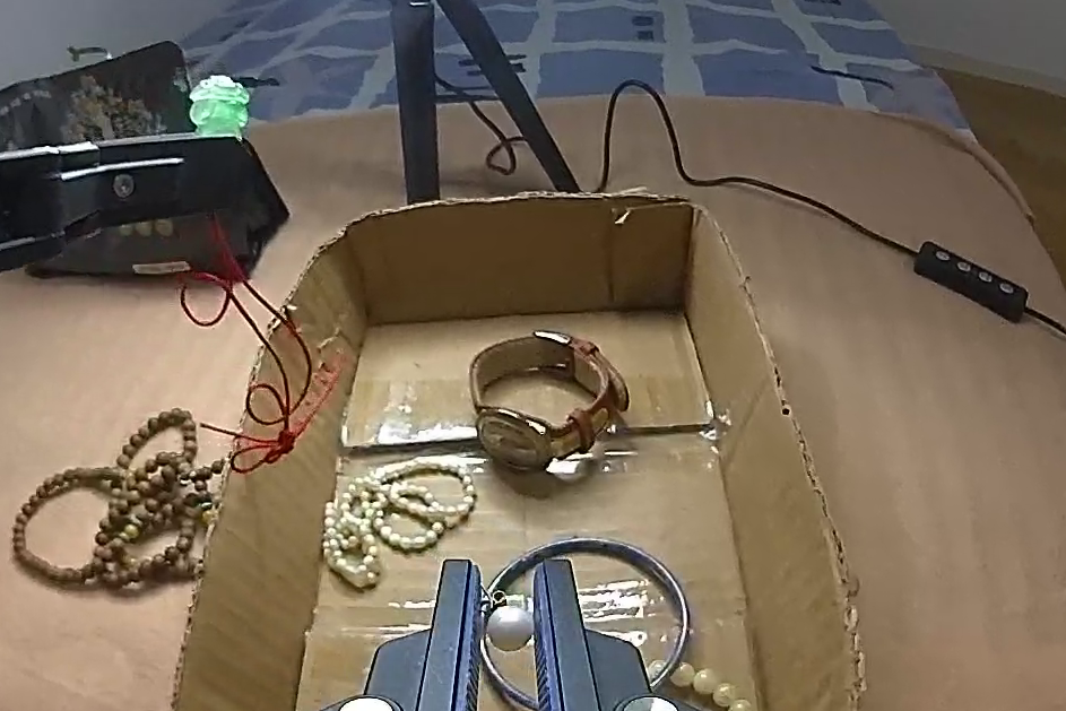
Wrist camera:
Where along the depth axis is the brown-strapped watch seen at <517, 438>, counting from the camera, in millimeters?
The brown-strapped watch seen at <517, 438> sits about 261 mm away.
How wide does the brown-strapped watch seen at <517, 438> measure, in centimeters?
Approximately 5.8 cm.
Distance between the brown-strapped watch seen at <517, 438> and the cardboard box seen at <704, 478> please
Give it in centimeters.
About 7.4 cm, straight-line.
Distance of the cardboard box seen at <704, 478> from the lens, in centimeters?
Depth: 26.1 cm.
